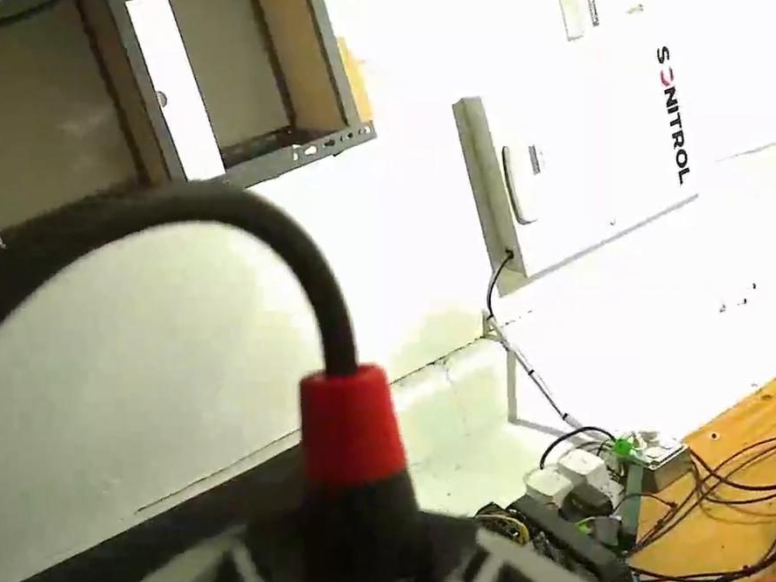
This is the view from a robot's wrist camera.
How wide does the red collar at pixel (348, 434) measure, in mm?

I'd put it at 13 mm.

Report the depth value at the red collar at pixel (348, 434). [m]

I'd estimate 0.112 m.

